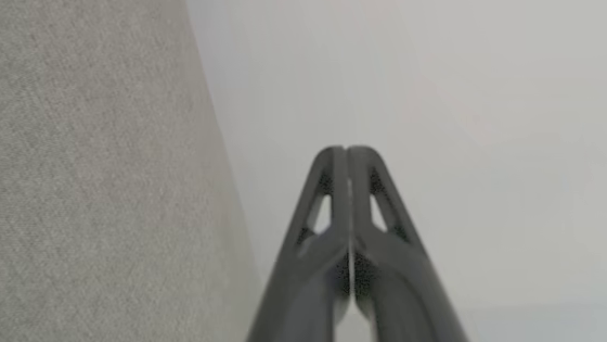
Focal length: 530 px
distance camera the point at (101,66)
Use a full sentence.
The distance between the lens and the point at (101,66) is 10.7 inches.
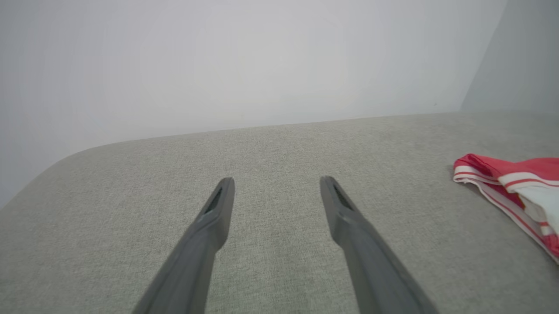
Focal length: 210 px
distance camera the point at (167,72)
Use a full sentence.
The distance between the lens and the point at (167,72) is 18.3 inches.
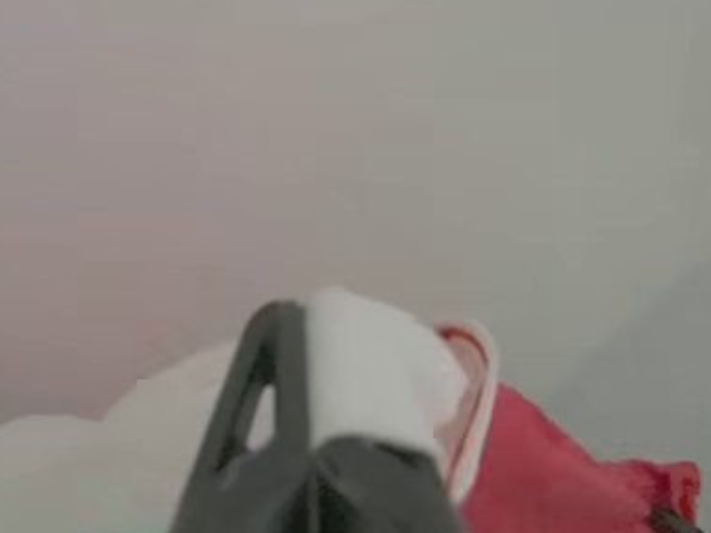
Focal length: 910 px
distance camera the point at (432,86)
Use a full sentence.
The distance between the lens and the point at (432,86) is 18.2 inches.
